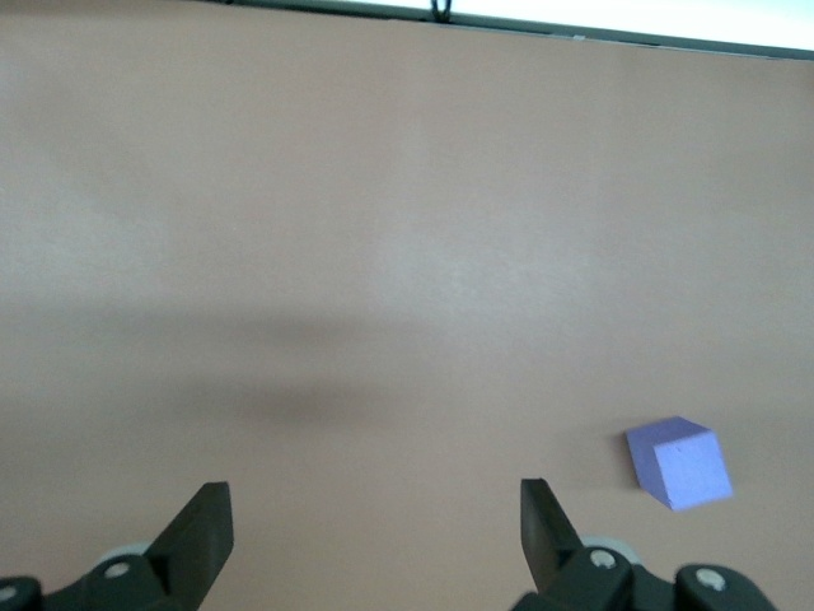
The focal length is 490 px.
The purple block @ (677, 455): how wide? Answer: 0.077 metres
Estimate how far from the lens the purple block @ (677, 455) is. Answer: 0.438 metres
